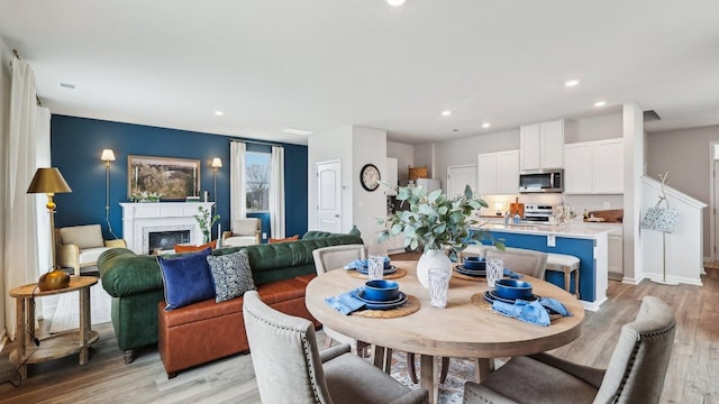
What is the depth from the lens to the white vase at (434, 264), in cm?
171.7
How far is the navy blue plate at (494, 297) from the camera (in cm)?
148.6
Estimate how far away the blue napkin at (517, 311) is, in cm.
129.9
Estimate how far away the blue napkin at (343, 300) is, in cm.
146.4
